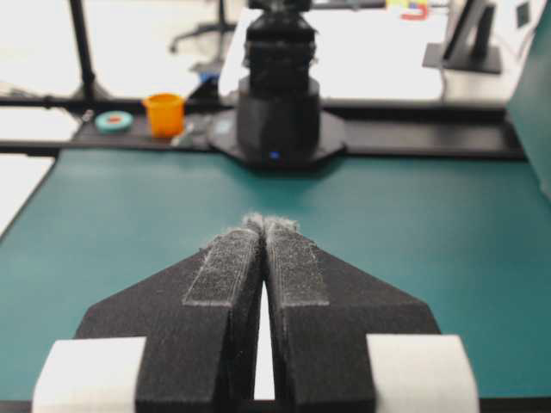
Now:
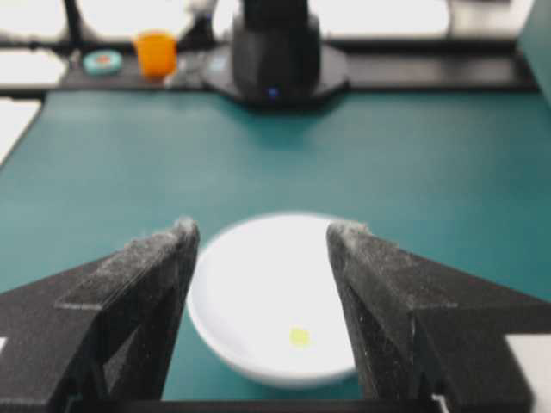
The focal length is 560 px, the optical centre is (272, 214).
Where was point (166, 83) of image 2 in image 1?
[174, 143]
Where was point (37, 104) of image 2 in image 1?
[50, 161]
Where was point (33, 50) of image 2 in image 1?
[47, 108]
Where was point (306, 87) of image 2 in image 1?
[306, 151]
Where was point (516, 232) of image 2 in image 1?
[504, 297]
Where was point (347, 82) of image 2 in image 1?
[344, 147]
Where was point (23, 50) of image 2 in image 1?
[38, 108]
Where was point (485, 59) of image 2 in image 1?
[477, 128]
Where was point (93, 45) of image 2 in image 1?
[105, 105]
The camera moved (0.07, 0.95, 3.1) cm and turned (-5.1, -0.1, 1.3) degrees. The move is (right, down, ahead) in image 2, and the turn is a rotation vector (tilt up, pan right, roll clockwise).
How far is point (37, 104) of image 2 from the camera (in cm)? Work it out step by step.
Same point in image 1: (50, 161)
Lens distortion: small
Without the rotation = (50, 161) rotated by (5.1, 0.1, -1.3) degrees = (47, 115)
Parallax in y = 115 - 104 = 11 px
Pixels from centre = 115 - 214 = -99 px
Depth = (focal length × move down - pixels from centre × move ahead) / parallax = (560 × 0.95 - (-99) × 3.1) / 11 = (532 - (-306.9)) / 11 = 838.9 / 11 = 76.3 cm
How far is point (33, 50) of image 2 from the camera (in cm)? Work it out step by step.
Same point in image 1: (47, 108)
Lens distortion: small
Without the rotation = (47, 108) rotated by (5.1, 0.1, -1.3) degrees = (41, 61)
Parallax in y = 61 - 50 = 11 px
Pixels from centre = 61 - 214 = -153 px
Depth = (focal length × move down - pixels from centre × move ahead) / parallax = (560 × 0.95 - (-153) × 3.1) / 11 = (532 - (-474.3)) / 11 = 1006.3 / 11 = 91.5 cm
